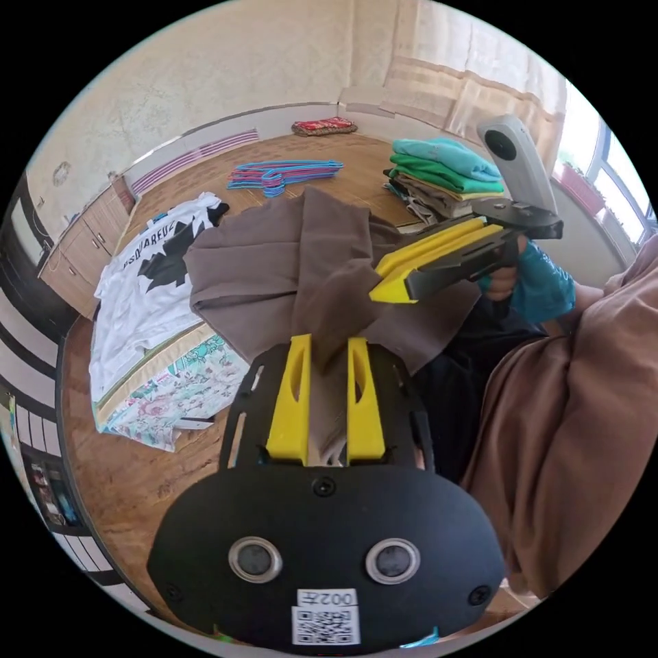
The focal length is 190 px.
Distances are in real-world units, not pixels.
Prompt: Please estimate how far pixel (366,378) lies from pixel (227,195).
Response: 948 mm.

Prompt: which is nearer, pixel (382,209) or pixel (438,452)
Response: Pixel (438,452).

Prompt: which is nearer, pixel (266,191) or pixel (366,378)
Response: Pixel (366,378).

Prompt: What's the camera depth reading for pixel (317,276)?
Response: 362 mm.

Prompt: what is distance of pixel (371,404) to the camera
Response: 77 mm.

